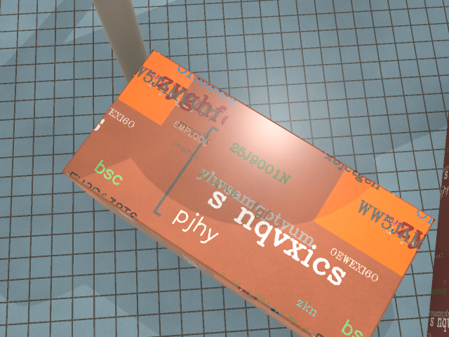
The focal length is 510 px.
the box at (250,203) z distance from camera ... 0.200 m.
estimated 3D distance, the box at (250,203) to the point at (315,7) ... 0.156 m.
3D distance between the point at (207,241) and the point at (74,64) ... 0.152 m.
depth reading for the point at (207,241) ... 0.196 m.
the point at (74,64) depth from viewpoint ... 0.292 m.
